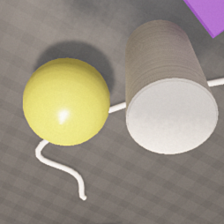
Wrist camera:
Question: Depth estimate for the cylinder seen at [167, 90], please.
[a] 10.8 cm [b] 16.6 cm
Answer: b

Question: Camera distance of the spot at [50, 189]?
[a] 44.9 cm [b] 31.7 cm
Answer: b

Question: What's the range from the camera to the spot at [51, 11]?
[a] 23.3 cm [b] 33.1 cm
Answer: a

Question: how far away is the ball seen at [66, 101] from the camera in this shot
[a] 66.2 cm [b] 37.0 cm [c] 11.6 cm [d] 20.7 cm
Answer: d

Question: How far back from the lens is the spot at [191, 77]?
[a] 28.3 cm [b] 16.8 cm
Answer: b

